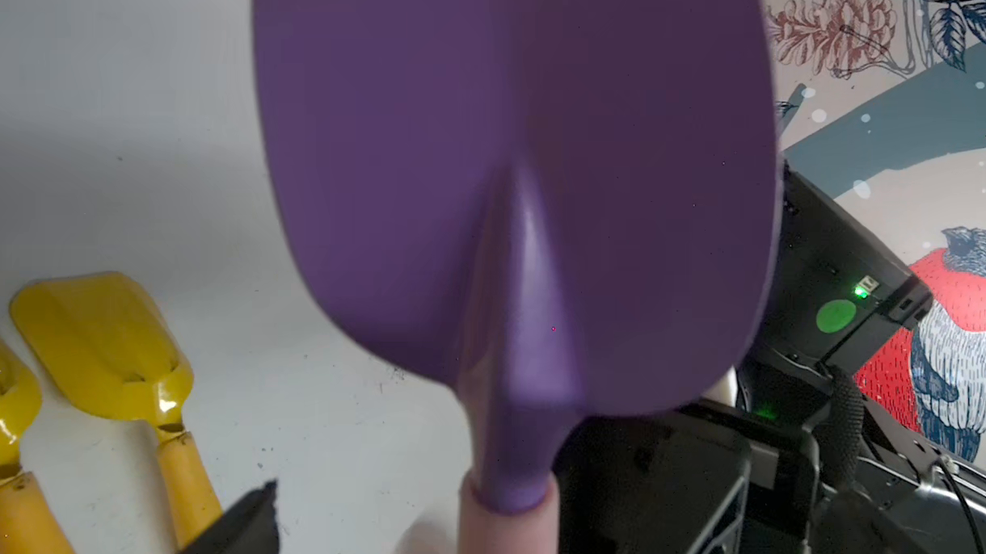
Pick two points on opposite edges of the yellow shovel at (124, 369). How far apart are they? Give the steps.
Physical size ≈ 13.8 cm
Opposite edges: (58, 279), (215, 494)
Apparent size = √((215 - 58)² + (494 - 279)²) = 266 px
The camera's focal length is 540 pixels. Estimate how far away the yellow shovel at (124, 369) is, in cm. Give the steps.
Depth = focal length × physical size / apparent size = 540 × 13.8 / 266 = 28.0 cm
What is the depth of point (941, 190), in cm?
67.9
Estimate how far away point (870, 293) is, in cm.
18.7
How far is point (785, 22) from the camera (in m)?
0.719
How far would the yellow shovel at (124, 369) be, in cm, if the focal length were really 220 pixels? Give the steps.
Depth = focal length × physical size / apparent size = 220 × 13.8 / 266 = 11.4 cm
